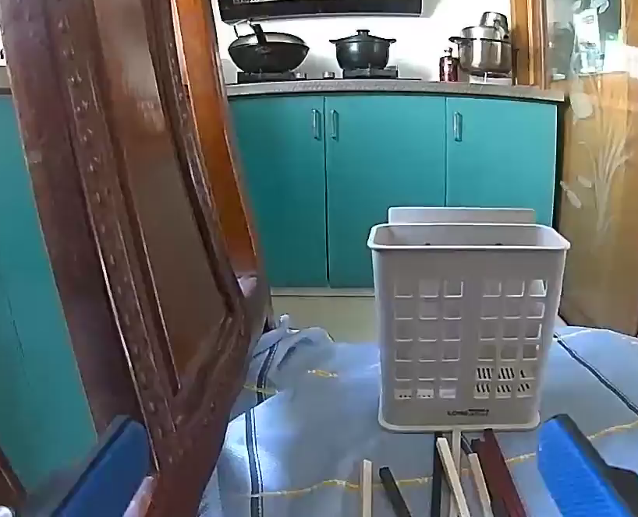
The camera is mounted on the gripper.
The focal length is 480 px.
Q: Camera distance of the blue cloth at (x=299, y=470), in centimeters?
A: Approximately 35.3 centimeters.
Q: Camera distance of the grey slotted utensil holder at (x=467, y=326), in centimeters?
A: Approximately 36.9 centimeters.
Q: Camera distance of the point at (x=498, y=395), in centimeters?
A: Approximately 38.1 centimeters.
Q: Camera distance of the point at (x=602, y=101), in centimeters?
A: Approximately 145.1 centimeters.
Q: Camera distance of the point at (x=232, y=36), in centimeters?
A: Approximately 242.0 centimeters.
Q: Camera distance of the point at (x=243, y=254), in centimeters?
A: Approximately 49.7 centimeters.
